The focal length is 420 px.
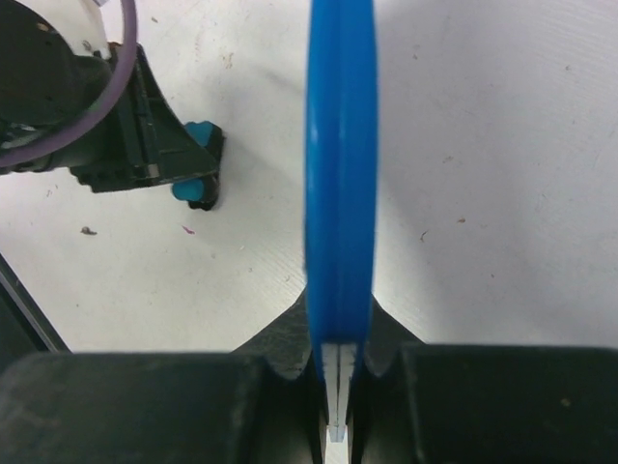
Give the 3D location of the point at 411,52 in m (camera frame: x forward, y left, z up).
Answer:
(0.317, -0.080, 0.139)

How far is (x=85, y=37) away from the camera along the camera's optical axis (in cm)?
27.5

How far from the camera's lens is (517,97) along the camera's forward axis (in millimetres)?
276

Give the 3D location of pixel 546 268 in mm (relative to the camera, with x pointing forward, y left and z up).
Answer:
(257, -153, -23)

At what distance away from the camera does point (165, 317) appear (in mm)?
411

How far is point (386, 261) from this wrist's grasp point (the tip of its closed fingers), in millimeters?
168

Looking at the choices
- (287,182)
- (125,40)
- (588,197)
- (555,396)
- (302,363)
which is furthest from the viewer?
(287,182)

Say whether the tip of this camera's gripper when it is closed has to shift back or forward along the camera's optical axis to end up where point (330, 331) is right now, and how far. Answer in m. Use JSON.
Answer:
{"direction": "back", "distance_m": 0.084}

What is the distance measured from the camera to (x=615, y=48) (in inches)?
9.81

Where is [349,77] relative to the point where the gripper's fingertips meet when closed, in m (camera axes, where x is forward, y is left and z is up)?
(-0.093, 0.005, 0.039)

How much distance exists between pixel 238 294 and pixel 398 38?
0.821ft

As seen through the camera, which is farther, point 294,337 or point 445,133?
point 445,133

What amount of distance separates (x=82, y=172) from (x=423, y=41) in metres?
0.276

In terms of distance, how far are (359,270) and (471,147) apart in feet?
0.851

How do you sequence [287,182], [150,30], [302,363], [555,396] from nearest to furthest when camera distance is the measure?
[555,396] < [302,363] < [287,182] < [150,30]

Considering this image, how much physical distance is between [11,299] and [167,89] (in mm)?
328

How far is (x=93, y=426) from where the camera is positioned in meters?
0.032

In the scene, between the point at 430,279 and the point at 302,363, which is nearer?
the point at 302,363

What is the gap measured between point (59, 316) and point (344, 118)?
20.75 inches

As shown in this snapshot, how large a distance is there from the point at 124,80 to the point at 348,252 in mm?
276

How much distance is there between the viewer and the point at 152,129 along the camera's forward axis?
1.022ft

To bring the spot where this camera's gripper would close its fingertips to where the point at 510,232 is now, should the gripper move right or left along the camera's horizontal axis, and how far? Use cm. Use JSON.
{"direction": "right", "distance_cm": 12.5}

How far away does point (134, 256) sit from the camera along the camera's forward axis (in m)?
0.441

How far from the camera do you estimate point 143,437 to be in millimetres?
31

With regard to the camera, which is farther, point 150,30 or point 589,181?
point 150,30

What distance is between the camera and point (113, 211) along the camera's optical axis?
1.523 ft

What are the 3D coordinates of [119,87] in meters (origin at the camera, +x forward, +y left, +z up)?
(0.280, 0.121, 0.093)
